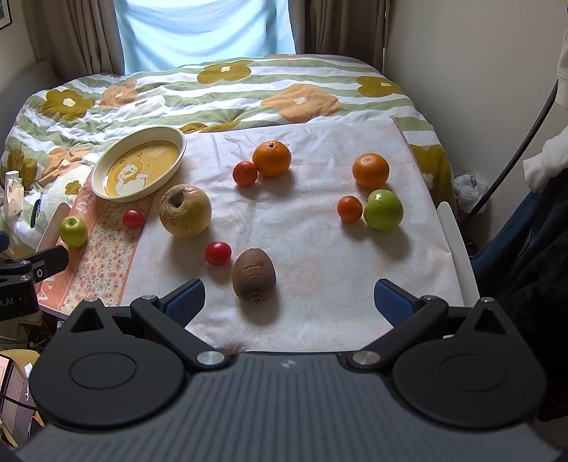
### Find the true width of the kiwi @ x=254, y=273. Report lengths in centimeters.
4.9

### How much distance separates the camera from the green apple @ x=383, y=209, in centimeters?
32.8

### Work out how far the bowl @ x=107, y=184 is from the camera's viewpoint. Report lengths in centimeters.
41.6

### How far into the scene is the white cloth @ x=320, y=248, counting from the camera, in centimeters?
34.3

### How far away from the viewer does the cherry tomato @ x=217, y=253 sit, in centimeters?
31.5

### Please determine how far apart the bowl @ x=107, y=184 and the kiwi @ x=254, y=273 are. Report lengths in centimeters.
35.5

